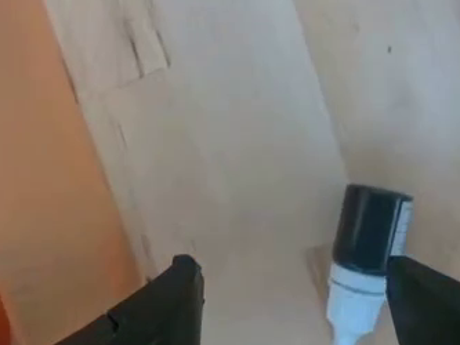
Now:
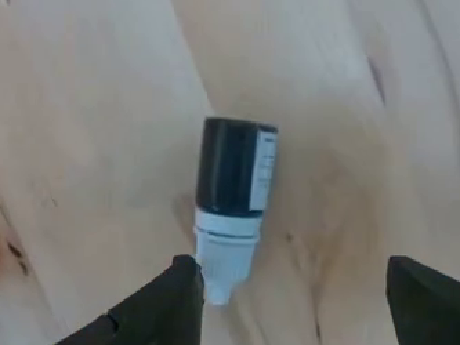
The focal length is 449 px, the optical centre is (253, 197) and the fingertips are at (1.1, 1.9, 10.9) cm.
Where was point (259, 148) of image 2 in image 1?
[400, 215]
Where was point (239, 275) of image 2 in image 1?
[366, 328]
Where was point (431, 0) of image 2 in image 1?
out of view
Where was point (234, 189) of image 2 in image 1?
[374, 250]
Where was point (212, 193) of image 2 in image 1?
[350, 252]
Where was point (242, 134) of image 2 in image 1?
[385, 204]
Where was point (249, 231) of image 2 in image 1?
[381, 288]
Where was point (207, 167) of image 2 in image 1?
[348, 228]
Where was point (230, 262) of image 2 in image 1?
[359, 316]
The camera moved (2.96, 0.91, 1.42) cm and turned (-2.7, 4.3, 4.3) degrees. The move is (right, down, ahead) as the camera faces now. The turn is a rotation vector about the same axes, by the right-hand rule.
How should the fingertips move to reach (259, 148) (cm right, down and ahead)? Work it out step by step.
Same point in image 1: (400, 215)
Lens distortion: small
Corrected for the turn = (400, 215) rotated by (2.7, -4.3, -4.3) degrees = (364, 184)
Disparity in x = 364 - 259 = 105 px
Pixels from centre = 364 - 253 = 111 px
Depth = (focal length · move right - pixels from centre · move ahead) / disparity = (449 · 2.96 - 111 · 1.42) / 105 = (1329.04 - 157.62) / 105 = 1171.42 / 105 = 11.2 cm
Right of the camera = (x - centre x) · depth / focal length = (259 - 253) · 11.2 / 449 = 0.1 cm
Down from the camera = (y - centre y) · depth / focal length = (148 - 197) · 11.2 / 449 = -1.2 cm
Offset = (right, down, depth) - fingertips = (0.1, -1.2, 11.2) - (1.1, 1.9, 10.9) = (-1.0, -3.1, 0.3) cm
Between the fingers? no
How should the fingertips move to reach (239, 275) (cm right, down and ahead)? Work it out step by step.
Same point in image 1: (366, 328)
Lens distortion: small
Corrected for the turn = (366, 328) rotated by (2.7, -4.3, -4.3) degrees = (338, 296)
Disparity in x = 338 - 239 = 99 px
Pixels from centre = 338 - 253 = 85 px
Depth = (focal length · move right - pixels from centre · move ahead) / disparity = (449 · 2.96 - 85 · 1.42) / 99 = (1329.04 - 120.7) / 99 = 1208.34 / 99 = 12.2 cm
Right of the camera = (x - centre x) · depth / focal length = (239 - 253) · 12.2 / 449 = -0.4 cm
Down from the camera = (y - centre y) · depth / focal length = (275 - 197) · 12.2 / 449 = 2.1 cm
Offset = (right, down, depth) - fingertips = (-0.4, 2.1, 12.2) - (1.1, 1.9, 10.9) = (-1.5, 0.2, 1.3) cm
Between the fingers? maybe
